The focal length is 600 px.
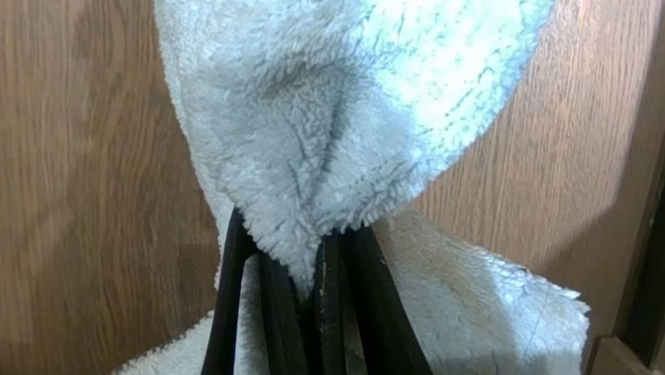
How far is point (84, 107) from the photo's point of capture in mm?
455

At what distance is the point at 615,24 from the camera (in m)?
0.488

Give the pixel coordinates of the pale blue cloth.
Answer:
(338, 53)

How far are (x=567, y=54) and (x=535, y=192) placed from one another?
10.9 centimetres

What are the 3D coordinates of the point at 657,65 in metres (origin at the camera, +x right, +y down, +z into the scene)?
(0.246, -0.093, 0.502)

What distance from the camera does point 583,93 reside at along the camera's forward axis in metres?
0.500

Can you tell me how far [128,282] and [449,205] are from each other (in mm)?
281

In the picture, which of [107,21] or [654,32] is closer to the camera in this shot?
[107,21]

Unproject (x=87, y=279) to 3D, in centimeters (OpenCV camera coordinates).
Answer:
(-21.5, 7.9, 49.4)

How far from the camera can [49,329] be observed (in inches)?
19.84

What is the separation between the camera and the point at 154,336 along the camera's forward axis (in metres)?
0.517

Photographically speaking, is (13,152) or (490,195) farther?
(490,195)

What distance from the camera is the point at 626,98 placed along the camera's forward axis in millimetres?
506

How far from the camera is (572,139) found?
51.0 centimetres

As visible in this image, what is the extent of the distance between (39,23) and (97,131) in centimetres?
9.1

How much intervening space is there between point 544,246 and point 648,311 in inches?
3.83

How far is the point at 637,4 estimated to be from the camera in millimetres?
486

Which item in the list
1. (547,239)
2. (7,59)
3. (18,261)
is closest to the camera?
(7,59)
